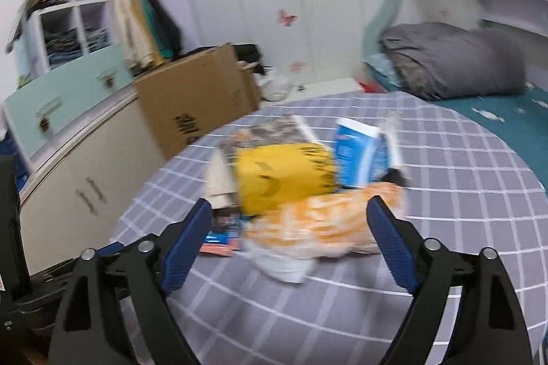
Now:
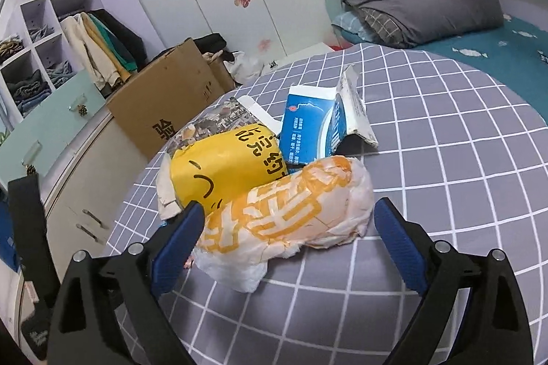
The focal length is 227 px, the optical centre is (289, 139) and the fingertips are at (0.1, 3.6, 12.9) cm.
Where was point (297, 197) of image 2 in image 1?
[357, 208]
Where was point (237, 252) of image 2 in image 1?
[293, 247]
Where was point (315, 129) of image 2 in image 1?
[359, 159]
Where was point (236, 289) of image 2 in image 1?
[283, 280]
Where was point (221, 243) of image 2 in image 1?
[281, 237]
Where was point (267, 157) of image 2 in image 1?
[324, 173]
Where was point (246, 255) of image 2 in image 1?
[300, 251]
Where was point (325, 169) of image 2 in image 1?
[381, 190]
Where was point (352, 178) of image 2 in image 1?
[400, 201]
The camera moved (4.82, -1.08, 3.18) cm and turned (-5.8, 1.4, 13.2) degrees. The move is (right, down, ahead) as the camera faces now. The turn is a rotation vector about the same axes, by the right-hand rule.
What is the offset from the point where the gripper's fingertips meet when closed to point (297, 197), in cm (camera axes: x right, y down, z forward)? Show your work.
Same point in image 1: (357, 208)
Lens distortion: too large to triangulate
Depth ≈ 12.6 cm
Right of the camera = (x − centre x) × depth / focal length = (297 − 289) × 12.6 / 227 = 0.4 cm
Down from the camera = (y − centre y) × depth / focal length = (197 − 139) × 12.6 / 227 = 3.2 cm
Offset = (right, down, depth) − fingertips = (0.4, 3.2, 12.6) − (0.1, 3.6, 12.9) = (0.3, -0.4, -0.3) cm
Between the fingers? yes
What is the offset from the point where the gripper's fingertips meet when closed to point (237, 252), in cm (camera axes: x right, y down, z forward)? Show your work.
Same point in image 1: (293, 247)
Lens distortion: too large to triangulate
Depth ≈ 12.5 cm
Right of the camera ≈ -3.2 cm
Down from the camera ≈ 7.0 cm
Offset = (right, down, depth) − fingertips = (-3.2, 7.0, 12.5) − (0.1, 3.6, 12.9) = (-3.3, 3.4, -0.4) cm
Between the fingers? no
